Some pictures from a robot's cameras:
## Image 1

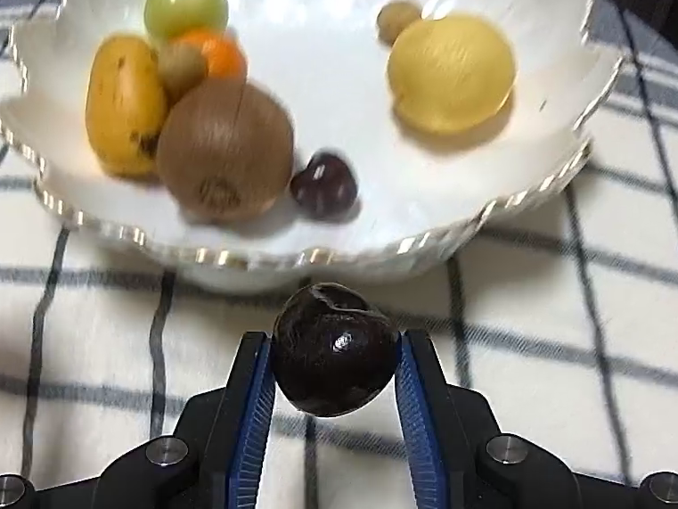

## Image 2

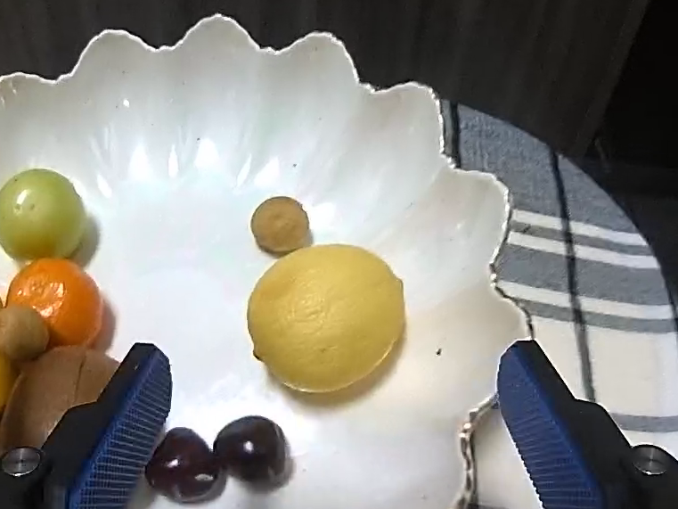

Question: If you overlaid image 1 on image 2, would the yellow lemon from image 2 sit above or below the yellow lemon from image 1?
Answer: below

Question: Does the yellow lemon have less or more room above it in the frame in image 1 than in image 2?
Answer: less

